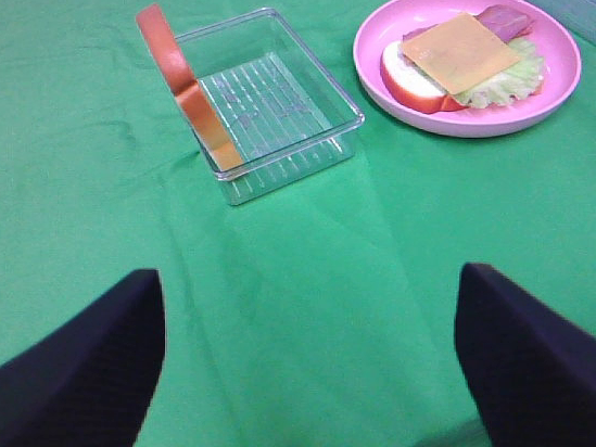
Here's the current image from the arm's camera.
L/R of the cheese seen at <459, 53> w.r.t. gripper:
right
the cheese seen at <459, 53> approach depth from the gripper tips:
16.1 in
